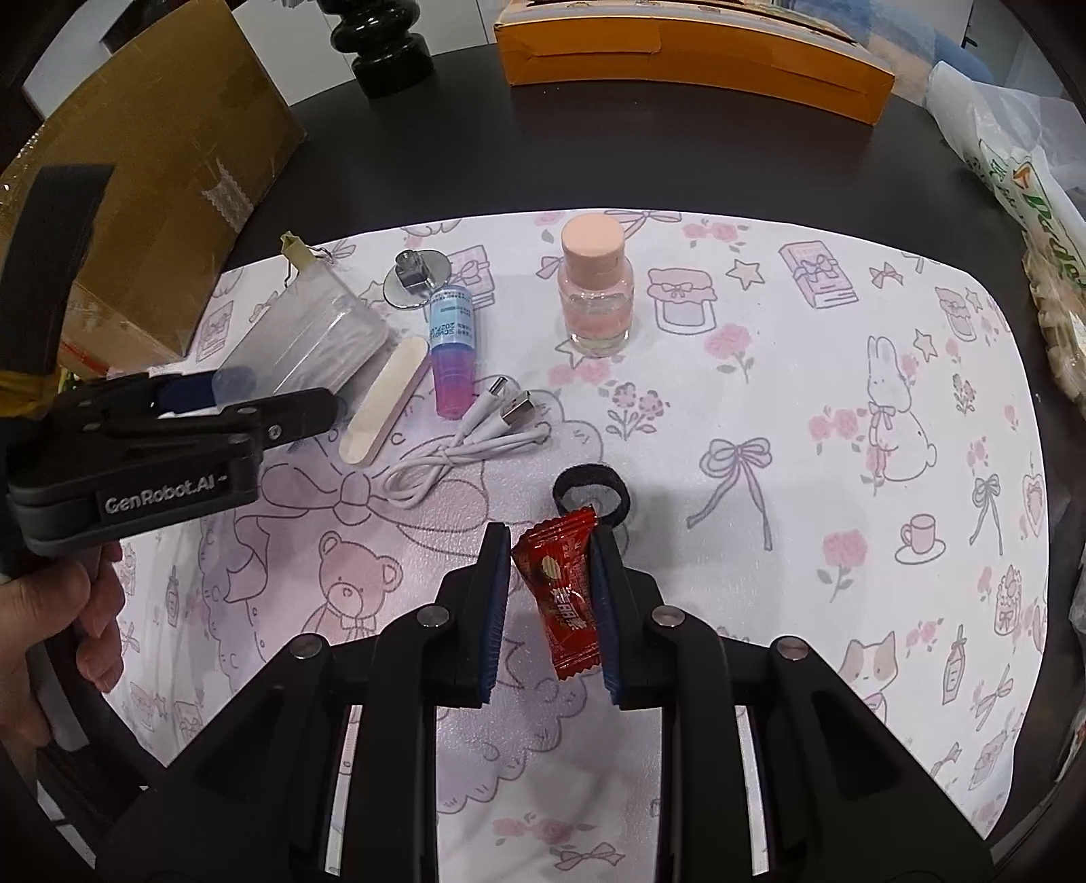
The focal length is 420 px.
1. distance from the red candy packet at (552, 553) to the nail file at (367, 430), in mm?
101 millimetres
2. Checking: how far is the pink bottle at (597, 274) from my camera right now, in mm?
125 millimetres
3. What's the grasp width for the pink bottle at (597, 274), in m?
0.026 metres
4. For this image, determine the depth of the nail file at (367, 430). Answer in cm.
16.8 centimetres
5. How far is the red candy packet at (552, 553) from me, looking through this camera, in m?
0.114 metres
